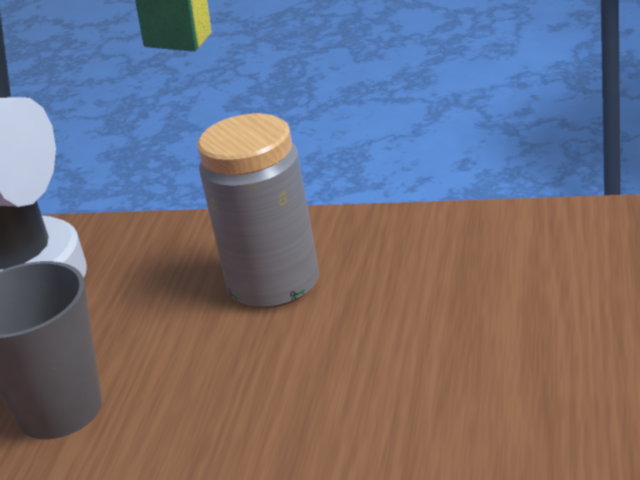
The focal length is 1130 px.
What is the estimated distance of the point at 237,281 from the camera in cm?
79.5

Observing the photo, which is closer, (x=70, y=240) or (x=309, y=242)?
(x=309, y=242)

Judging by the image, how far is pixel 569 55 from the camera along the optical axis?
8.437 ft

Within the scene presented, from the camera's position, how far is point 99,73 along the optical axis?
9.521 feet

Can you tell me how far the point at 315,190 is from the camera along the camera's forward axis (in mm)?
2225

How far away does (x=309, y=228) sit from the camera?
0.80 m

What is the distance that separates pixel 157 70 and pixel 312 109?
53.0cm

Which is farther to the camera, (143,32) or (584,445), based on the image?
(143,32)

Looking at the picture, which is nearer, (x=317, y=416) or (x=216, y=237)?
(x=317, y=416)

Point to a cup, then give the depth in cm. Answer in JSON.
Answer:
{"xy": [48, 352], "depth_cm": 67.7}

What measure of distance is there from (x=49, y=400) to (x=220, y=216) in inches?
6.59

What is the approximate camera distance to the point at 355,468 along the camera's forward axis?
25.86 inches

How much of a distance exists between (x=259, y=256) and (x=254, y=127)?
0.289 feet

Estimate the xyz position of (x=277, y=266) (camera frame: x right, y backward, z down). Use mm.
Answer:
(-29, -781, 18)

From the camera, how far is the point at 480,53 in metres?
2.65

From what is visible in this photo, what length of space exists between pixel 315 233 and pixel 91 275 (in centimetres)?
17.7

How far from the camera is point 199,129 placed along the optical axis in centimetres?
253.6

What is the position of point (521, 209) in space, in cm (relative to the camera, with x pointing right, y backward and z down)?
(15.5, -86.6, -2.3)
